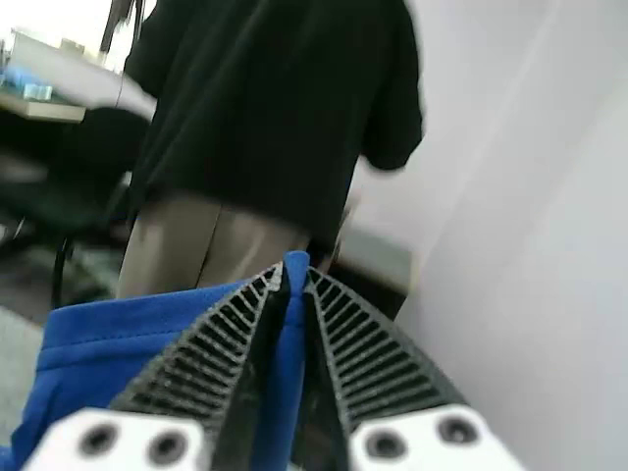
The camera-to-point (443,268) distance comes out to 61.4 inches.
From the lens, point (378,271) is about 55.8 inches away.
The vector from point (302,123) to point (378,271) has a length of 32.9 inches.
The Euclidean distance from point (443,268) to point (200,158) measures 44.2 inches.
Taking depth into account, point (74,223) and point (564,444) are 56.7 inches apart.
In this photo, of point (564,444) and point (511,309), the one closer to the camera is point (564,444).
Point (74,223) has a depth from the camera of 57.0 inches.
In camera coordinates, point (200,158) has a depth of 26.1 inches.
